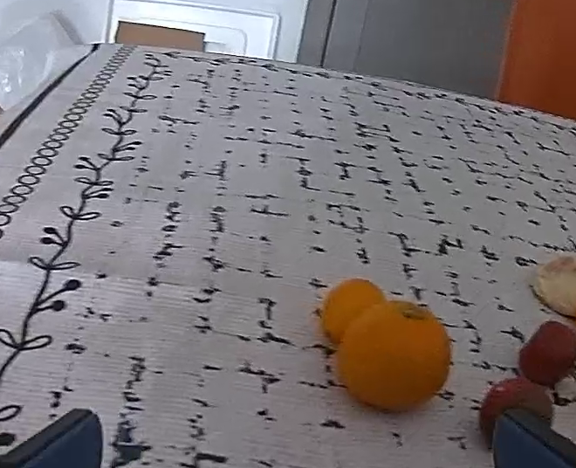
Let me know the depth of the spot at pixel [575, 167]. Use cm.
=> About 46.8cm.
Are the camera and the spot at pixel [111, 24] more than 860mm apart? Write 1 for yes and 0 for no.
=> 1
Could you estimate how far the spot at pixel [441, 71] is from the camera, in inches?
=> About 70.1in.
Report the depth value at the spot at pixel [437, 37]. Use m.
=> About 1.730m.
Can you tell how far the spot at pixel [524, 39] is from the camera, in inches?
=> About 29.3in.
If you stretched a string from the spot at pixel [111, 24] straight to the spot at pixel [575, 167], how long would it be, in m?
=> About 1.472m.
